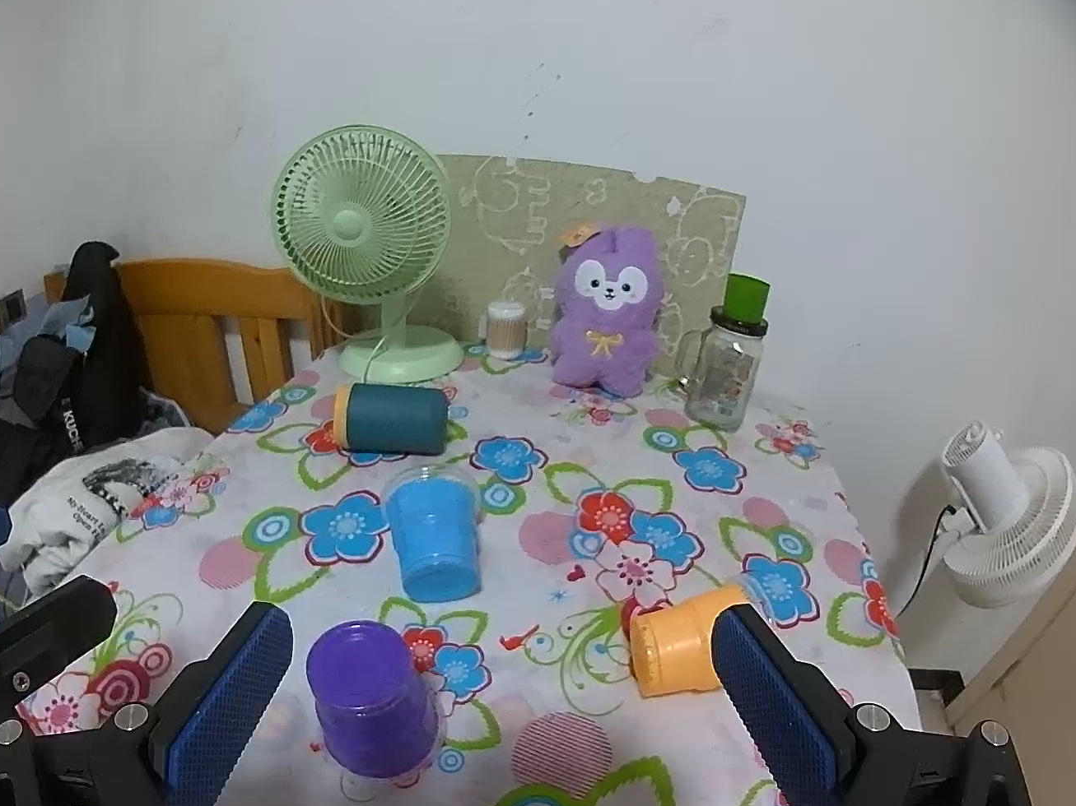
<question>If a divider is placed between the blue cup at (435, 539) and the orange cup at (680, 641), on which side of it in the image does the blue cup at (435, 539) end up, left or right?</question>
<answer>left</answer>
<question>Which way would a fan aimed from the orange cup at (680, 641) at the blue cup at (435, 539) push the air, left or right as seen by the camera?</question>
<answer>left</answer>
